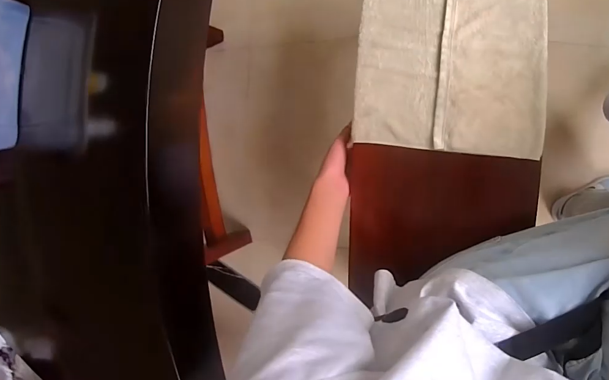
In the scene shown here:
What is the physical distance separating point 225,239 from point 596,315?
3.174ft

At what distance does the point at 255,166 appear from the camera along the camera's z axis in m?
1.181

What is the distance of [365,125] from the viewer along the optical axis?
1.862 ft

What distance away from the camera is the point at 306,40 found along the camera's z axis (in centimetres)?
105.6

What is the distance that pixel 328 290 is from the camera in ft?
1.223

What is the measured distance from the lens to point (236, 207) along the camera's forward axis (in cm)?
122.6

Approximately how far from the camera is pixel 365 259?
607mm

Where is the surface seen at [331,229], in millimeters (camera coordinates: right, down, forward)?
(37, 56, 532)

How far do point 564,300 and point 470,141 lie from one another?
0.869 ft

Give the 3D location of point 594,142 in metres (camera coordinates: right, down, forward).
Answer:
(0.743, -0.125, 0.762)

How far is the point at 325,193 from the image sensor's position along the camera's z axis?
56.4cm

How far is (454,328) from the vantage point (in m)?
0.304

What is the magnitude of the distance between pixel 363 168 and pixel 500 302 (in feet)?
0.992

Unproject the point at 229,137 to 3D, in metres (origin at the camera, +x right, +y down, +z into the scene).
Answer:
(-0.249, -0.166, 1.207)

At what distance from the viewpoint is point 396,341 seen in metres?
0.349
